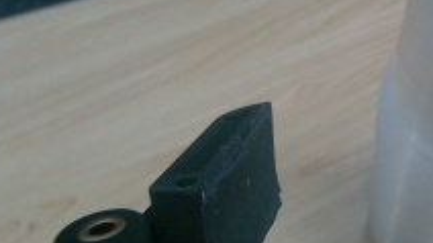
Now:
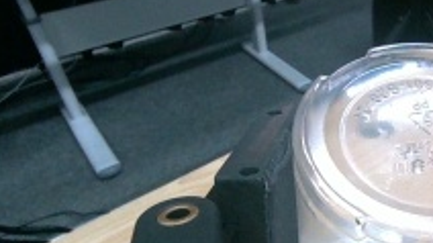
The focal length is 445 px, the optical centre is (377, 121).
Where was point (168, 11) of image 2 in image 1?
out of view
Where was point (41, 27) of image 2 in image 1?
out of view
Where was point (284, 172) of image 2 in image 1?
on the gripper
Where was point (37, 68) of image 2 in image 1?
out of view
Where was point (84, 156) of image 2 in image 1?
hidden
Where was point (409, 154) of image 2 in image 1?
out of view
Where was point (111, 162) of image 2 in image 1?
hidden
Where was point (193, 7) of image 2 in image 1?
out of view
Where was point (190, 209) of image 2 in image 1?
on the gripper
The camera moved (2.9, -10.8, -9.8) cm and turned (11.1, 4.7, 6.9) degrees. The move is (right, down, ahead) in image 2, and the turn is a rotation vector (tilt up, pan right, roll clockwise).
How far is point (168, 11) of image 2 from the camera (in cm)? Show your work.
In image 1: out of view, so can't triangulate
Depth by eye ≈ 161.1 cm
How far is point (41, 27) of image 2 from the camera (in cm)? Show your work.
In image 1: out of view, so can't triangulate
Depth by eye ≈ 134.6 cm
